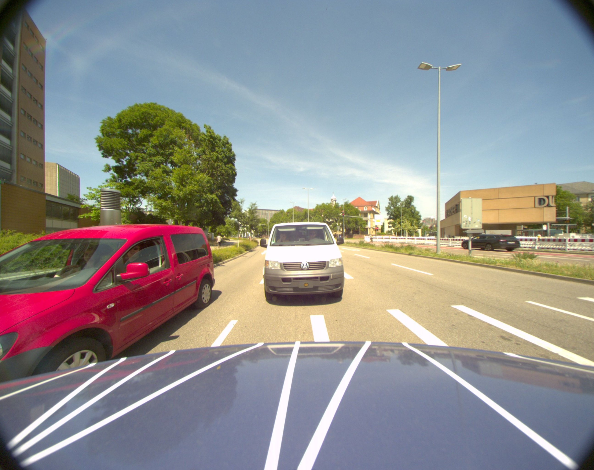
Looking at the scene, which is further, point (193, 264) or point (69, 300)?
point (193, 264)

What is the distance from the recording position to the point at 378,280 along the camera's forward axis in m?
7.61

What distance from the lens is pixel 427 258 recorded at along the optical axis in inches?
487

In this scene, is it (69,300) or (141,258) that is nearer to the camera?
(69,300)

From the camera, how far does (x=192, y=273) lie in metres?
4.09

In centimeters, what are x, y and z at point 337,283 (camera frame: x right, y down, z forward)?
(84, 99, 444)

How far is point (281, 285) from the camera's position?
427cm

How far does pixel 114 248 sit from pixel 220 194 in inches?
1078

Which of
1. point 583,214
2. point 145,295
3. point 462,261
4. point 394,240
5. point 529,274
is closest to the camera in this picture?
point 145,295

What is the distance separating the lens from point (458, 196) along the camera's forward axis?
30.9m

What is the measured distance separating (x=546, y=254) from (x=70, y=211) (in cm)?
4218

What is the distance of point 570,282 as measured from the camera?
6.03 m

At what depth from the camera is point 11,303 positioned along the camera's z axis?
2.15 metres

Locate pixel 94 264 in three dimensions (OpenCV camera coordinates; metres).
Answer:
(-3.16, 0.42, 3.23)

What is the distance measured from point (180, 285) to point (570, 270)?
1276cm

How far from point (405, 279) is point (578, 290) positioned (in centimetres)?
410

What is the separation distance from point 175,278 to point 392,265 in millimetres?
10039

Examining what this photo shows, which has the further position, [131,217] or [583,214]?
[583,214]

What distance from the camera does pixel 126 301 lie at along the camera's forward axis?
2.58 m

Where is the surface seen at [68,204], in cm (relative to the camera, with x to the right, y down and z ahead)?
(-2273, -324, 2068)

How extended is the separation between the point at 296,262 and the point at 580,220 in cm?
12137

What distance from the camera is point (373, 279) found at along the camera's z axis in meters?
7.70

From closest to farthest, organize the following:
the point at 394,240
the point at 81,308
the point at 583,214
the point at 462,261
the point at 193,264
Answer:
the point at 81,308 < the point at 193,264 < the point at 462,261 < the point at 394,240 < the point at 583,214
